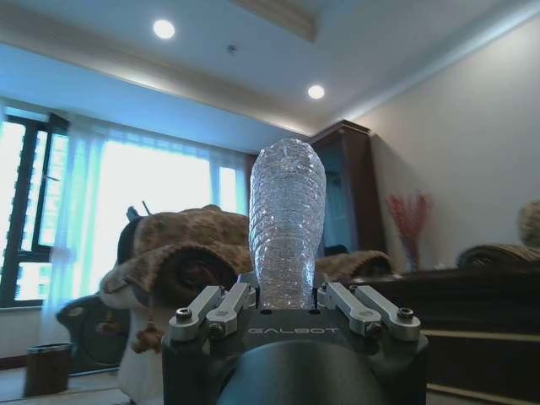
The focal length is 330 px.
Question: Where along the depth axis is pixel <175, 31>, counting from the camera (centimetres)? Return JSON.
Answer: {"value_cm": 260.1}

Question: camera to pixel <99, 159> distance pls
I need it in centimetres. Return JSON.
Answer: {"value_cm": 345.0}

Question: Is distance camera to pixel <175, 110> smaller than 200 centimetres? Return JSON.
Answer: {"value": false}

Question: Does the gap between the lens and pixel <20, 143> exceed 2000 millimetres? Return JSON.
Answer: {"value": true}

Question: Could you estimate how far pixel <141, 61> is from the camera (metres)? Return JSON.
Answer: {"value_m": 2.896}

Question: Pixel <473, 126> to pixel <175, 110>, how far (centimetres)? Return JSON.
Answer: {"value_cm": 267.5}

